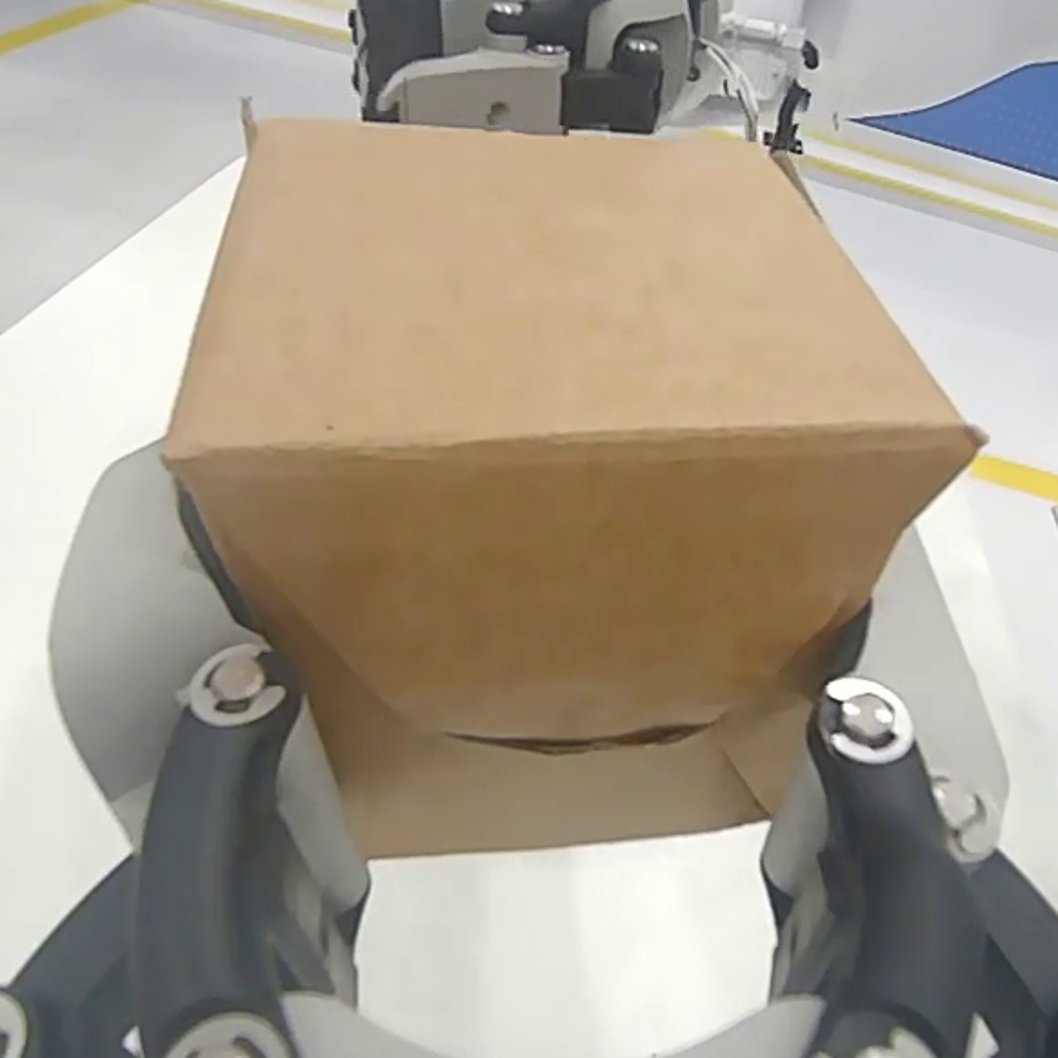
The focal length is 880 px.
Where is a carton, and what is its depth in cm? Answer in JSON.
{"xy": [540, 386], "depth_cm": 8.2}
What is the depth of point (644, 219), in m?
0.102
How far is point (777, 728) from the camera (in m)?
0.116
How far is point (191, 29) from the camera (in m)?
2.705
